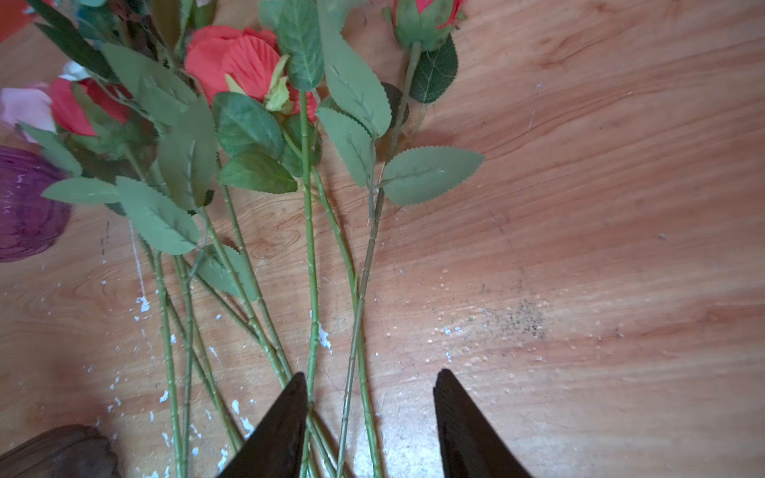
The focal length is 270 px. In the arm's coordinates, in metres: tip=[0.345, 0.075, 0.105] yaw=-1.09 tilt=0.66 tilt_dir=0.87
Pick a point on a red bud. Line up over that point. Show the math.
Red bud: pixel (424, 20)
Where the gripper would land: (408, 328)
Offset right in the image ≈ 0.020 m
Offset up in the image ≈ 0.179 m
Image right, in the arm's axes = (cos(yaw), sin(yaw)) = (cos(-1.09), sin(-1.09)) = (0.462, -0.887)
Image up, in the arm's axes = (-sin(yaw), cos(yaw)) = (0.887, 0.462)
Move = offset right × image right + offset up × image up = 0.020 × (0.462, -0.887) + 0.179 × (0.887, 0.462) = (0.168, 0.065) m
New position = tip + move = (0.345, 0.075) + (0.168, 0.065) = (0.513, 0.140) m
Length of the move = √(0.168² + 0.065²) = 0.180 m
Lined up already (within 0.02 m)? 0.180 ≥ 0.02, so no
